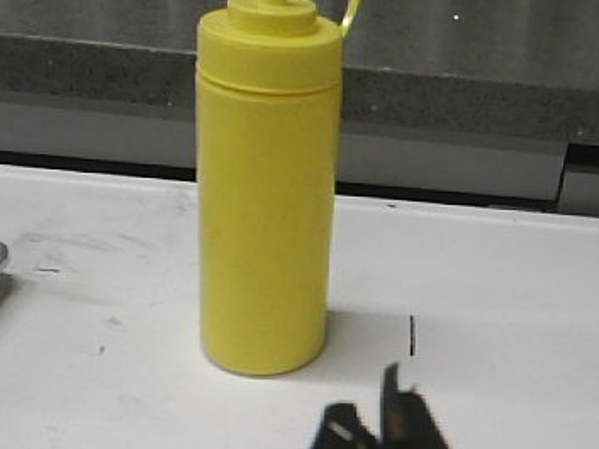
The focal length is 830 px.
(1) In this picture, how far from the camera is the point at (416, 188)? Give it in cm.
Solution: 59.6 centimeters
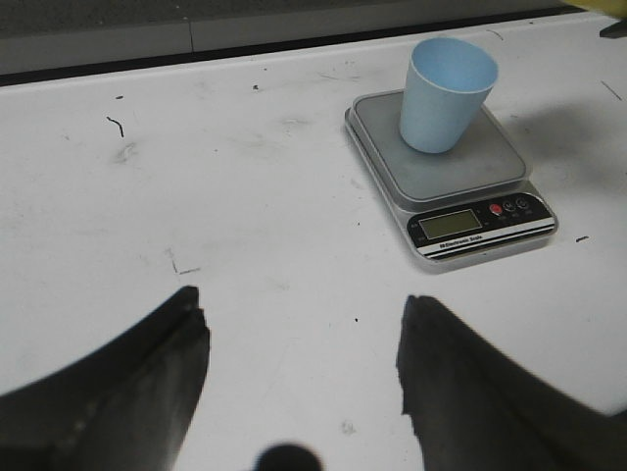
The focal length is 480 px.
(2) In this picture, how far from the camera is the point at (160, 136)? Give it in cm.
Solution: 49.2 centimeters
